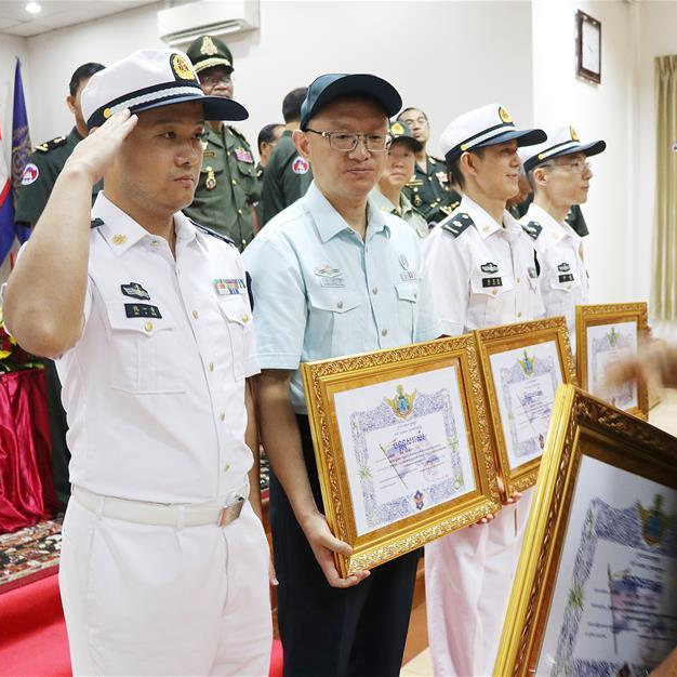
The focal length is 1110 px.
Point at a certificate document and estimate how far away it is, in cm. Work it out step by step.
Location: (403, 447)
Edges: (375, 529), (427, 371)
Apparent span = sqrt((427 - 375)^2 + (529 - 371)^2) = 166 px
Actual span: about 31.6 cm
Distance from the camera = focal length * actual span / apparent span = 1110 * 31.6 / 166 = 211.3 cm
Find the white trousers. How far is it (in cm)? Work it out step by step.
Location: (164, 596)
Edges: (61, 583), (268, 609)
Apparent span = sqrt((268 - 61)^2 + (609 - 583)^2) = 209 px
Actual span: about 34.5 cm
Distance from the camera = focal length * actual span / apparent span = 1110 * 34.5 / 209 = 183.2 cm
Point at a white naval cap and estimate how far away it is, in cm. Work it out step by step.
Location: (150, 89)
Edges: (85, 87), (246, 108)
Apparent span = sqrt((246 - 85)^2 + (108 - 87)^2) = 162 px
Actual span: about 27.3 cm
Distance from the camera = focal length * actual span / apparent span = 1110 * 27.3 / 162 = 187.1 cm
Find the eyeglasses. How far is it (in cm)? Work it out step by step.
Location: (353, 141)
Edges: (302, 130), (392, 144)
Apparent span = sqrt((392 - 302)^2 + (144 - 130)^2) = 91 px
Actual span: about 17.6 cm
Distance from the camera = focal length * actual span / apparent span = 1110 * 17.6 / 91 = 214.7 cm
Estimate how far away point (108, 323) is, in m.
1.79
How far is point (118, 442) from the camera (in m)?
1.80
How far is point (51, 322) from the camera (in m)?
1.66
